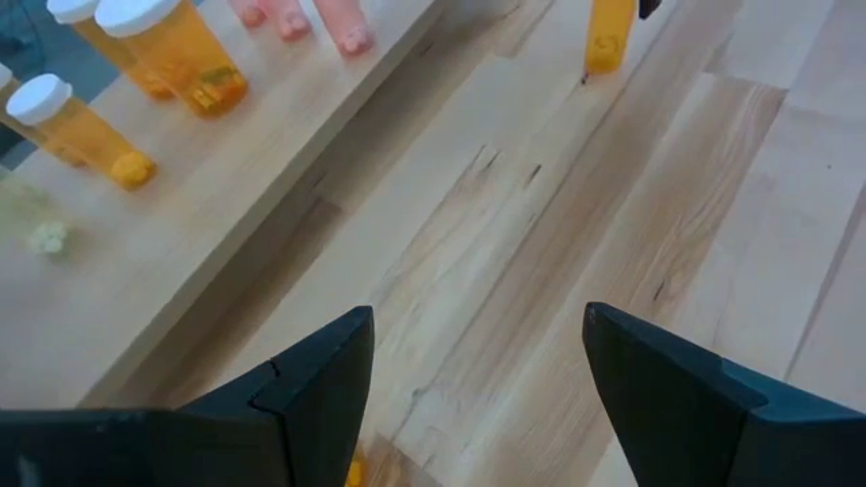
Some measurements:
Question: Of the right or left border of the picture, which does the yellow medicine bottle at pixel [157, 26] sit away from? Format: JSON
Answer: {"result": "right"}

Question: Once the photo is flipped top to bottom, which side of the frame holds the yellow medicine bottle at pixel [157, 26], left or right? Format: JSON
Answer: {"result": "left"}

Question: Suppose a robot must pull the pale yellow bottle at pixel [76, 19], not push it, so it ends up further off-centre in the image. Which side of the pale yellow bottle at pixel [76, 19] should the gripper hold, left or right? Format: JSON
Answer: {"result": "left"}

